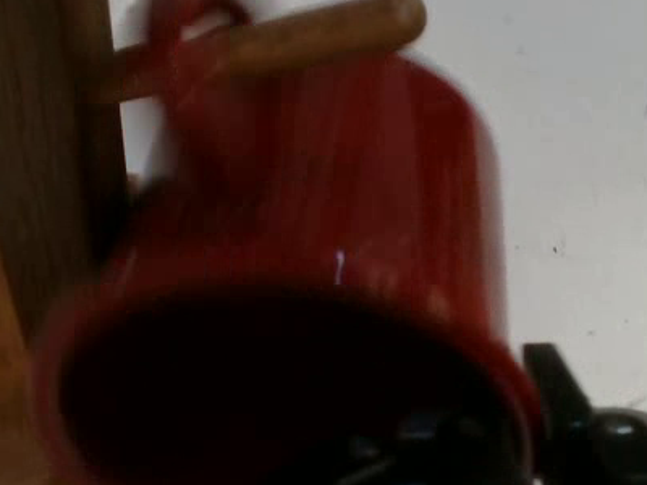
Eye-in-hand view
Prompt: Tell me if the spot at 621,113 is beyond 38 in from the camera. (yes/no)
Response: No

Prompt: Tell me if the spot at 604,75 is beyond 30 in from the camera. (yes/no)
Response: No

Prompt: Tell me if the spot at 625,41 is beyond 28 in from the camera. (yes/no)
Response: No

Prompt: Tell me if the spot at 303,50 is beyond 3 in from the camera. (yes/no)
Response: Yes

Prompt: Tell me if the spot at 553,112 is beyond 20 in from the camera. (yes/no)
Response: No

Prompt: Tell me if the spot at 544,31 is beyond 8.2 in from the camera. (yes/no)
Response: Yes

